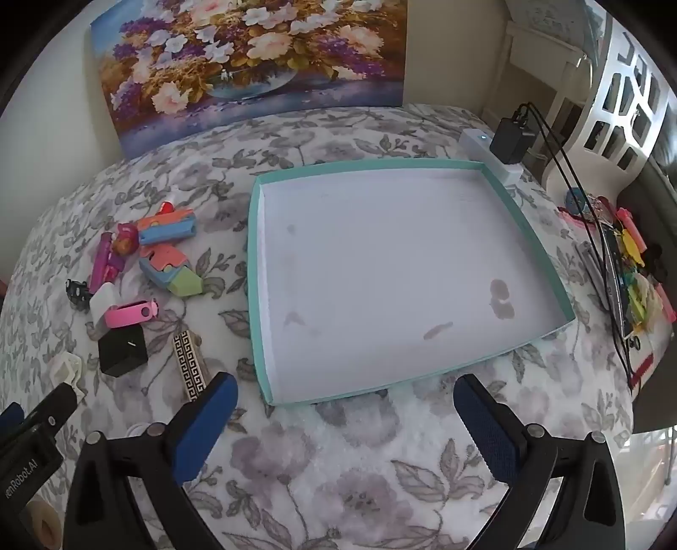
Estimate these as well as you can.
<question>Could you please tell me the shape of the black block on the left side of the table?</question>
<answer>Roughly a cube</answer>
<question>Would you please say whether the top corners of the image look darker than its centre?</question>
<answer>Yes, the top corners are darker than the centre.</answer>
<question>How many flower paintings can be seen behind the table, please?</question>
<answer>There is one flower painting behind the table.</answer>
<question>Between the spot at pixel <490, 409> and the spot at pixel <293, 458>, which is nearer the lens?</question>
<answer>spot at pixel <490, 409></answer>
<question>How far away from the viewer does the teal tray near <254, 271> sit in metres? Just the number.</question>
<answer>0.203</answer>
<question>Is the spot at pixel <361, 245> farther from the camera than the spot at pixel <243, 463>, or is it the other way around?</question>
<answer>spot at pixel <361, 245></answer>
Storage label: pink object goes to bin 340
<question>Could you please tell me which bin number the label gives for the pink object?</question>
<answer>Bin 340</answer>
